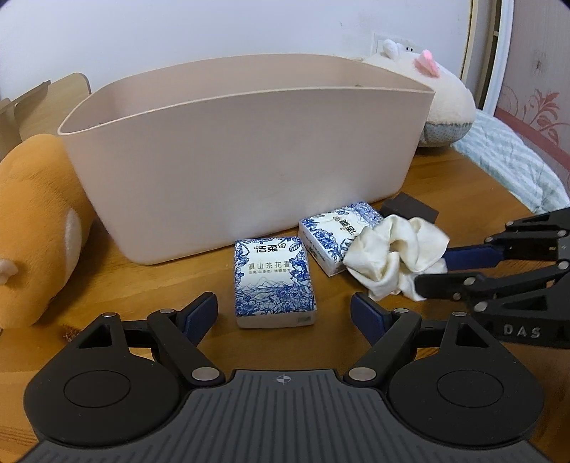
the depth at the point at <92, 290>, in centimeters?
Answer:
16.4 centimeters
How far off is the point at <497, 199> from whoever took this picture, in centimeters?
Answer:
27.7 centimeters
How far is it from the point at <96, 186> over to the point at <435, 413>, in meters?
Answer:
0.172 meters
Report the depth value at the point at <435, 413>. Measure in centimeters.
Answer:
4.2 centimeters
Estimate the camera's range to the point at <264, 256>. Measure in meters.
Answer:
0.173 meters
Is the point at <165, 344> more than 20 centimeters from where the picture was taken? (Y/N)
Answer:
N
